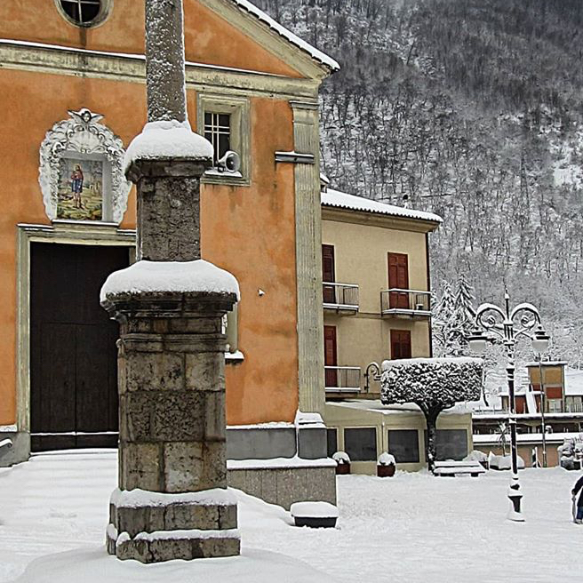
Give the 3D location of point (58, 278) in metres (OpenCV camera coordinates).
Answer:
(-4.07, -0.22, 21.72)

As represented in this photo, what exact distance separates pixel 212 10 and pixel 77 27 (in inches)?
101

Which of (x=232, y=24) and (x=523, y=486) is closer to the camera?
(x=232, y=24)

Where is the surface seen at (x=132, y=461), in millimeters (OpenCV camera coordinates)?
(-1272, 1364, 10031)

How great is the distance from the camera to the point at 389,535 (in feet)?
57.9

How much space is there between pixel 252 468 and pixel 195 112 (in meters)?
6.41

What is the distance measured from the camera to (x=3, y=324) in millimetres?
20727

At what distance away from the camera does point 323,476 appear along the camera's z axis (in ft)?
73.0

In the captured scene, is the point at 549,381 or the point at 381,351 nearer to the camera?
the point at 381,351

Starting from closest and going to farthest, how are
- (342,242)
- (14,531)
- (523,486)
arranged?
(14,531)
(523,486)
(342,242)

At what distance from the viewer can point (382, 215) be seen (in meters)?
41.1

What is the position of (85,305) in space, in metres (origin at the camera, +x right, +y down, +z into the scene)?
(-3.62, 0.24, 21.93)

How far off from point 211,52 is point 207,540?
46.7 ft

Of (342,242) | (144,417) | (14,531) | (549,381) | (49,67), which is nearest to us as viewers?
(144,417)

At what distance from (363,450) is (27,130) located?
58.9ft

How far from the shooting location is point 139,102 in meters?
22.0

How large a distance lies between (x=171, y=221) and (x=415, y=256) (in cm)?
3232

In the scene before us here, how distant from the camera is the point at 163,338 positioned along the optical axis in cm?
1010

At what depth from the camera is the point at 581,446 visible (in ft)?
142

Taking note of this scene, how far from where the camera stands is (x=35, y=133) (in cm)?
2118

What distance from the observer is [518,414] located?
60.6 m

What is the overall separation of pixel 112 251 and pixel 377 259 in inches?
782

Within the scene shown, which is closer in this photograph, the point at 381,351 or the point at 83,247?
the point at 83,247
